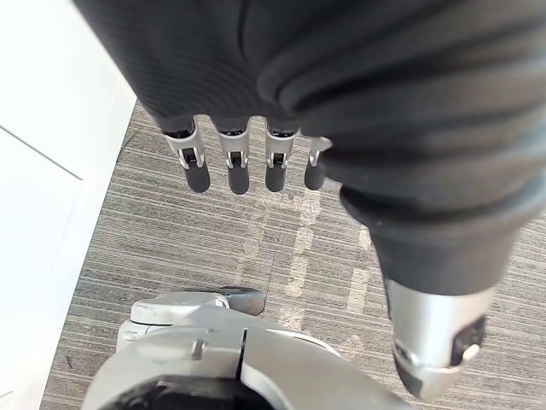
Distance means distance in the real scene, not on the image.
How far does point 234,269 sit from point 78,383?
40.1cm

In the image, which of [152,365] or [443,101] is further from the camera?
[152,365]

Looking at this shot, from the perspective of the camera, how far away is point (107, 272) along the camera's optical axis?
0.588 meters

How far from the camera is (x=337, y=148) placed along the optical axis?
6.5cm

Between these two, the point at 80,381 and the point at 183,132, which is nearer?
the point at 183,132

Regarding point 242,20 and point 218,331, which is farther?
point 218,331

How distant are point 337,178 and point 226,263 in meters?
0.590

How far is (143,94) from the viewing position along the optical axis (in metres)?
0.081

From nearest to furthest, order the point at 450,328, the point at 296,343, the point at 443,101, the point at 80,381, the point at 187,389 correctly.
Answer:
the point at 443,101, the point at 450,328, the point at 187,389, the point at 296,343, the point at 80,381

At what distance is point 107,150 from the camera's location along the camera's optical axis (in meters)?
0.594

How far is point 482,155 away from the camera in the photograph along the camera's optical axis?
0.164 ft

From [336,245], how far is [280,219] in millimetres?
162

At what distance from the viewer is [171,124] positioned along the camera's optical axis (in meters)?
0.106

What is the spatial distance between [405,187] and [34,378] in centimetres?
81.4

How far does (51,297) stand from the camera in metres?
0.528

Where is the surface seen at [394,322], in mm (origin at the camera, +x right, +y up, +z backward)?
(36, -35, -82)

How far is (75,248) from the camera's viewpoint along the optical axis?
1.849ft

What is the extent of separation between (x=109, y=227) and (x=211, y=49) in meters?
0.668

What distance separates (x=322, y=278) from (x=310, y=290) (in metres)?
0.044

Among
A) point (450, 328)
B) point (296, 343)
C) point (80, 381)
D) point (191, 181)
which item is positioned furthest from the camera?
point (80, 381)

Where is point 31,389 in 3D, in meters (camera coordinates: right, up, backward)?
(-0.530, -0.376, -0.534)

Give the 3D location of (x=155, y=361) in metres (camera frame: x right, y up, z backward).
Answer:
(-0.049, -0.058, -0.101)

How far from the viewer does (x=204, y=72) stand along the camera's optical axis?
0.070 metres
